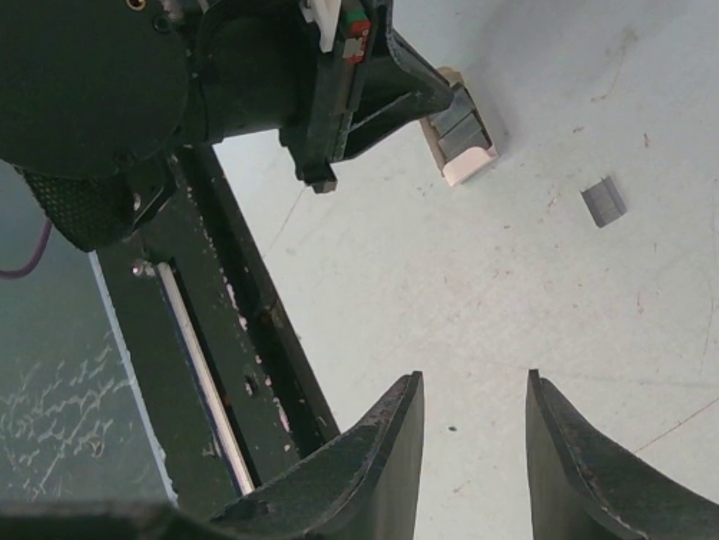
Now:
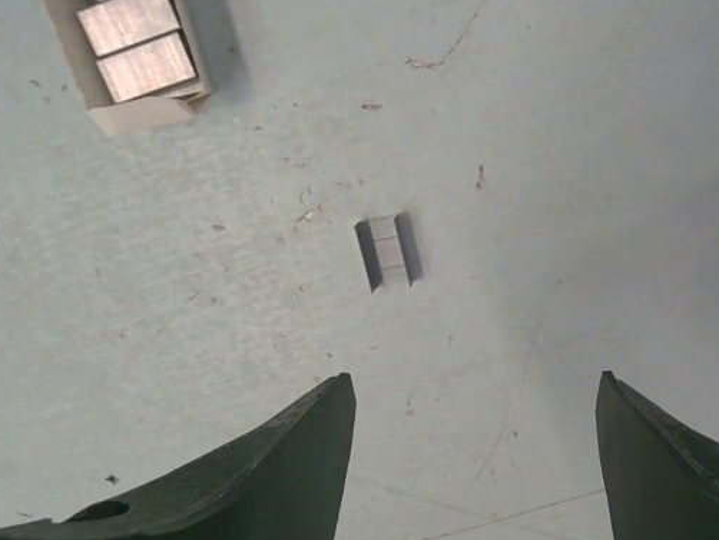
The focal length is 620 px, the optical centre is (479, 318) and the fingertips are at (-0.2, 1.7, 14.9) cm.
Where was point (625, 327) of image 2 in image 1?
out of view
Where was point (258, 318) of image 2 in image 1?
[533, 275]
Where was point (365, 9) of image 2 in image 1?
[566, 87]
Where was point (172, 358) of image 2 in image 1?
[486, 321]
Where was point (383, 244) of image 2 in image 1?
[599, 200]
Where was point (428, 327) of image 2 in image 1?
[639, 242]
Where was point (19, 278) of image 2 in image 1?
[406, 297]
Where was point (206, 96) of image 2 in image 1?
[495, 156]
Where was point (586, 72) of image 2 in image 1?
[689, 61]
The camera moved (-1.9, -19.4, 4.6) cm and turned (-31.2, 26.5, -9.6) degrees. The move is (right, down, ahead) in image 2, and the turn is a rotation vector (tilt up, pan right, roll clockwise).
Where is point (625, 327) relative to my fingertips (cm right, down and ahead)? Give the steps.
In image 1: out of view, so can't triangulate
Depth ≈ 19.9 cm
Right of the camera = (x − centre x) × depth / focal length = (625 − 479) × 19.9 / 620 = 4.7 cm
Down from the camera = (y − centre y) × depth / focal length = (327 − 318) × 19.9 / 620 = 0.3 cm
From the fingertips = (right, down, depth) − fingertips = (4.7, 0.3, 19.9) − (-0.2, 1.7, 14.9) = (4.9, -1.4, 5.0) cm
Would the fingertips close on that exact spot? no
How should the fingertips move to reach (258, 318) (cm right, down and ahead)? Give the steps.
In image 1: (533, 275)
Lens distortion: small
With the camera's turn undone = (533, 275) rotated by (31.2, -26.5, 9.6) degrees = (250, -160)
Parallax in y = -160 − 318 = -478 px
Pixels from centre = -160 − 318 = -478 px
Depth = (focal length × move down − pixels from centre × move ahead) / parallax = (620 × (-19.4) − (-478) × 4.6) / (-478) = (-12028 − (-2198.8)) / (-478) = -9829.2 / (-478) = 20.6 cm
Right of the camera = (x − centre x) × depth / focal length = (258 − 479) × 20.6 / 620 = -7.3 cm
Down from the camera = (y − centre y) × depth / focal length = (318 − 318) × 20.6 / 620 = 0.0 cm
From the fingertips = (right, down, depth) − fingertips = (-7.3, 0.0, 20.6) − (-0.2, 1.7, 14.9) = (-7.1, -1.7, 5.7) cm
Would the fingertips close on that exact spot? no
